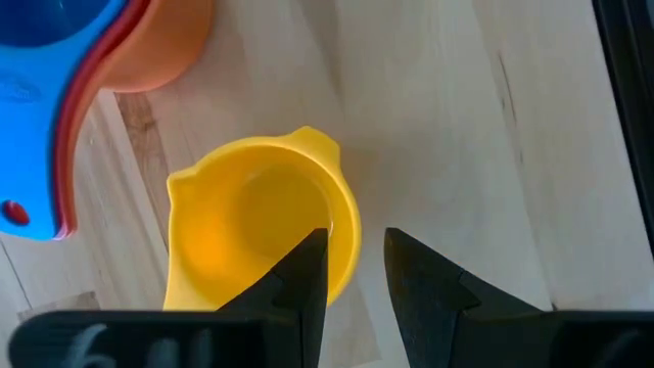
Along the tool's pointing axis, how far past the tip is the yellow cup at (262,192)?
[1] 5 cm
[2] 3 cm
1
I need to line up with the yellow cup at (262,192). How far sideways?
[1] left by 4 cm
[2] right by 4 cm
1
